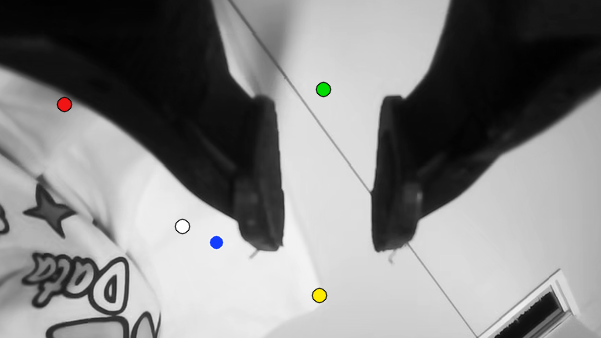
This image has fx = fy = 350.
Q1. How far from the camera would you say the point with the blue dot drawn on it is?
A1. Depth: 248 millimetres.

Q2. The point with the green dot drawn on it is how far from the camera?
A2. Roughly 243 millimetres from the viewpoint.

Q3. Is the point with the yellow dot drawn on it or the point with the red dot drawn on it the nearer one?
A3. Closer: the point with the red dot drawn on it

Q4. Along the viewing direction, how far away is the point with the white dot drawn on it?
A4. Roughly 237 millimetres from the viewpoint.

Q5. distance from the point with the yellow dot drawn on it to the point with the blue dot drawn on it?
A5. They're about 102 millimetres apart.

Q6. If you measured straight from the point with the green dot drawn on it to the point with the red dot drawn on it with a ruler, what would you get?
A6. I'd say 142 millimetres.

